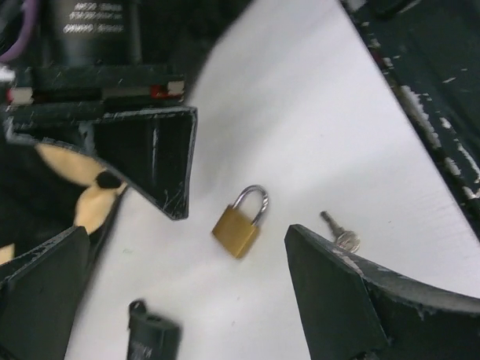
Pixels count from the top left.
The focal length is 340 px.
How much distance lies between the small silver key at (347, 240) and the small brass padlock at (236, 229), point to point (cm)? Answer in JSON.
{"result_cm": 8.6}
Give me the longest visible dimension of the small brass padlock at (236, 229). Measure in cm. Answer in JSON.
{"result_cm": 5.9}
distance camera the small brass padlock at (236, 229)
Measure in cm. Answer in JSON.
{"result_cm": 27.8}
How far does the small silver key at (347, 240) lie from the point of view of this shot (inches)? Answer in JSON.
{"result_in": 8.7}
